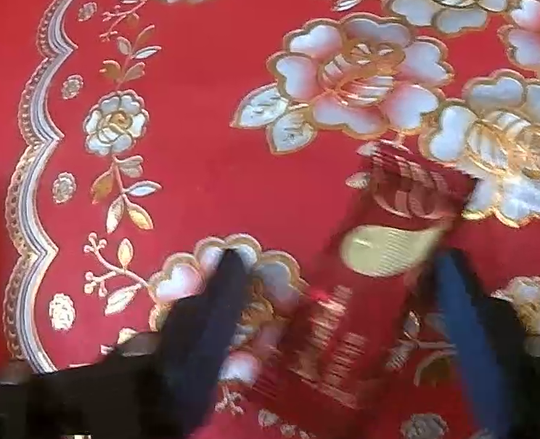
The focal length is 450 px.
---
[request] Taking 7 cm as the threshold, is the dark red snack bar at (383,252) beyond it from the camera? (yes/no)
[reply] yes
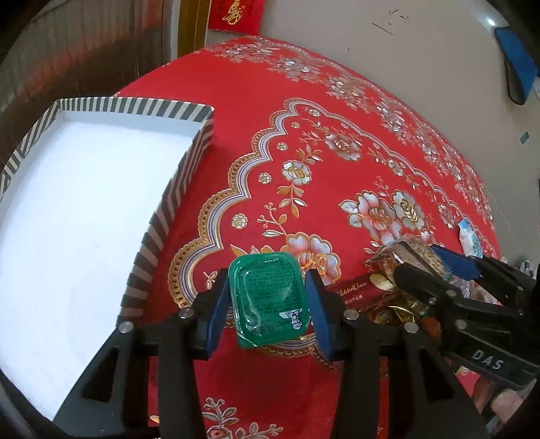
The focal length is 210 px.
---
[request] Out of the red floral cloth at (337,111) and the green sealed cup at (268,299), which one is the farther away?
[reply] That would be the red floral cloth.
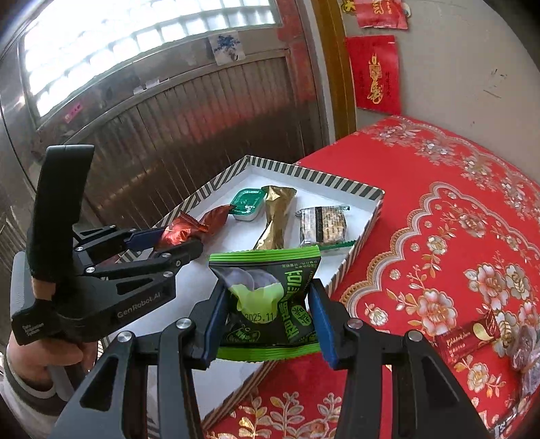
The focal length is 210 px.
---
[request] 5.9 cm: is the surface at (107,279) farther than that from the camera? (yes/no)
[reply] yes
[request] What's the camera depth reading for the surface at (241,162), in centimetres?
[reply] About 32.8 cm.
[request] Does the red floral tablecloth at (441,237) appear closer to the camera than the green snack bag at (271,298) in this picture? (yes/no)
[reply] no
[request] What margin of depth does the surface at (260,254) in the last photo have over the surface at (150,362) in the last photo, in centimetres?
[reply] Approximately 5.2 cm.
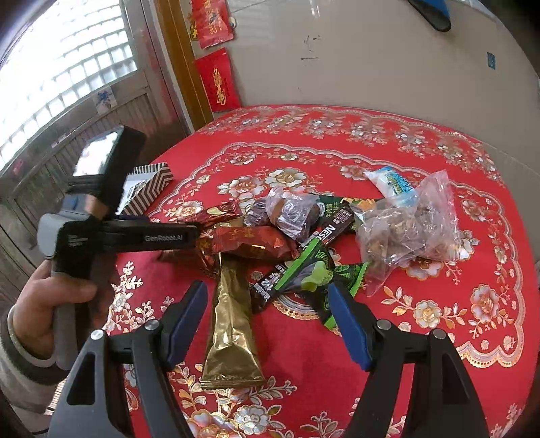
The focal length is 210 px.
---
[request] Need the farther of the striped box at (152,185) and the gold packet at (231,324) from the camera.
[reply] The striped box is further away.
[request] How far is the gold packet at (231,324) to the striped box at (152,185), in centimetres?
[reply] It comes to 29.6 cm.
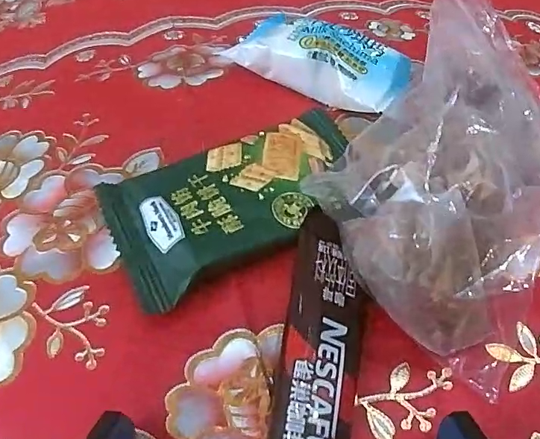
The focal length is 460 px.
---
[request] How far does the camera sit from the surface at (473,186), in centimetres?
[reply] Depth: 11.0 cm.
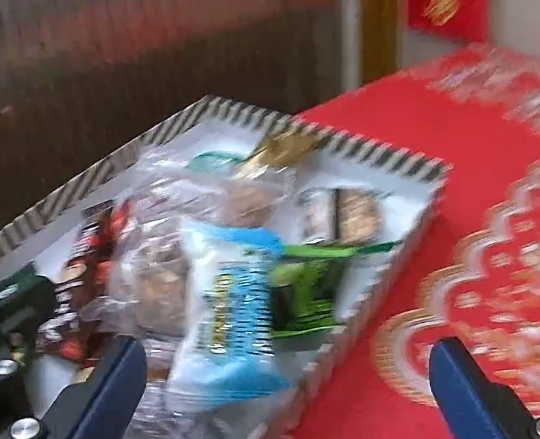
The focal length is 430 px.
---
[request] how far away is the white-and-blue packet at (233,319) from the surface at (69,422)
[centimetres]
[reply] approx 8.7 cm
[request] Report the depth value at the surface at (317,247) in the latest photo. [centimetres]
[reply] The surface at (317,247) in the latest photo sits about 22.7 cm away.
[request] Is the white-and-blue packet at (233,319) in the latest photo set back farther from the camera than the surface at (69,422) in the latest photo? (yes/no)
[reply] yes
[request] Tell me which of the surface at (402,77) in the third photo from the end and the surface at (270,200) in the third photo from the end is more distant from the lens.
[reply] The surface at (402,77) in the third photo from the end is further.
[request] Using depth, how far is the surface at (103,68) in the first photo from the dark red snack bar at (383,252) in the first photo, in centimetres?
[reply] About 13.0 cm, straight-line.
